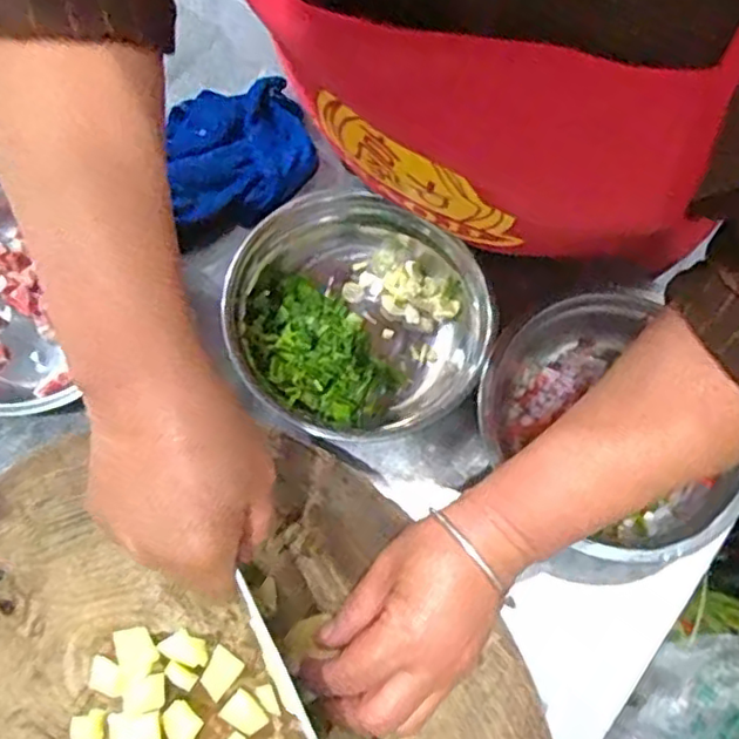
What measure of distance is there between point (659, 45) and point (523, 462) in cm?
23.5

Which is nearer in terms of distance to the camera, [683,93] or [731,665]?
[683,93]

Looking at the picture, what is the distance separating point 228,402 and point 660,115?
8.26 inches

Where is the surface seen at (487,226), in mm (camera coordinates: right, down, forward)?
(68, -82, 418)

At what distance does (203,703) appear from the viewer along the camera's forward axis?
413mm

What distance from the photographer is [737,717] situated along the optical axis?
0.892 m

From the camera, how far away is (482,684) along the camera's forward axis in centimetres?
42.0

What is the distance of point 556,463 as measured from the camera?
15.18 inches

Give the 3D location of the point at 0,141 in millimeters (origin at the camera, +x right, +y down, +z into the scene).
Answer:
(-150, -93, 297)

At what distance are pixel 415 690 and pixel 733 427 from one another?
20.2 cm

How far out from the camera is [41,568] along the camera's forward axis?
428mm

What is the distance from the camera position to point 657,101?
0.755 ft

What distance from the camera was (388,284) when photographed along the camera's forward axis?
0.543 meters

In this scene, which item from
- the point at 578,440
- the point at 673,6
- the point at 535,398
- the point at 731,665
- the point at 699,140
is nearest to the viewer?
the point at 673,6

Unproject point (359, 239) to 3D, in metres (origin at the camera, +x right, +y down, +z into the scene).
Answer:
(-0.007, -0.097, 0.546)

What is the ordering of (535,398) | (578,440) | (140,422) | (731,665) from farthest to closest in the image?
(731,665)
(535,398)
(578,440)
(140,422)

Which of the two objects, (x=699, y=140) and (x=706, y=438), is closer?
(x=699, y=140)

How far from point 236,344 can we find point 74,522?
0.148m

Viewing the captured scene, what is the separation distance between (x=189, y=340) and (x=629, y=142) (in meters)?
0.196

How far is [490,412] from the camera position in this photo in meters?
0.485

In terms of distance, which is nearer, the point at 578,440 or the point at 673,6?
the point at 673,6

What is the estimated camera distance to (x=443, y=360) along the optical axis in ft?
1.714

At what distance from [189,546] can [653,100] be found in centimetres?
25.4
